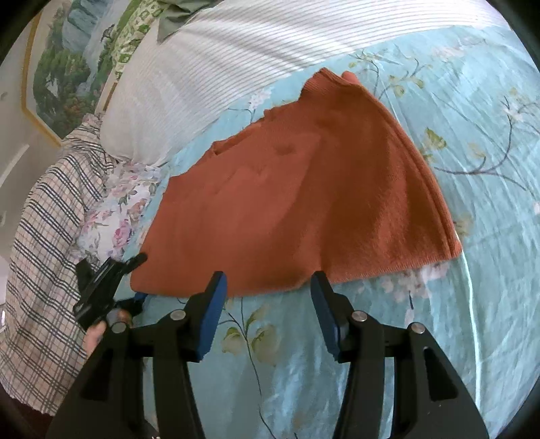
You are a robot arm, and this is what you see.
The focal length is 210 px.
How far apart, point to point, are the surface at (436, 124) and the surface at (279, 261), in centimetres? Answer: Approx. 19.6 cm
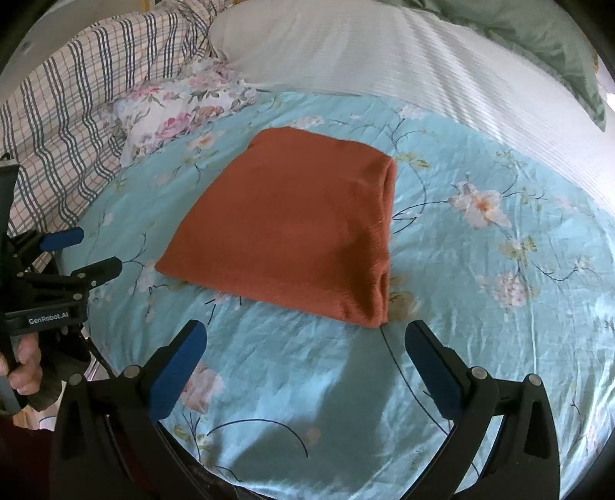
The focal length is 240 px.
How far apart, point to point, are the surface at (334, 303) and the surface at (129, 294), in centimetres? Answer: Approx. 24.2 cm
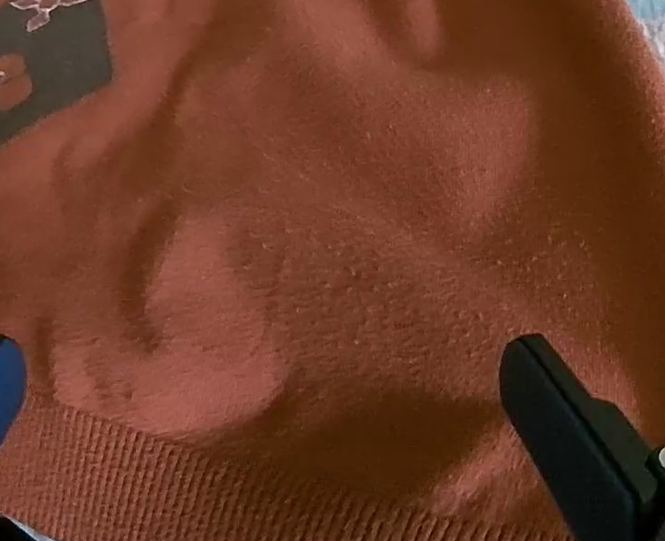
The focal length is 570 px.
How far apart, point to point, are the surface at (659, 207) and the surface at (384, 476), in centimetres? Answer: Approx. 12.9 cm
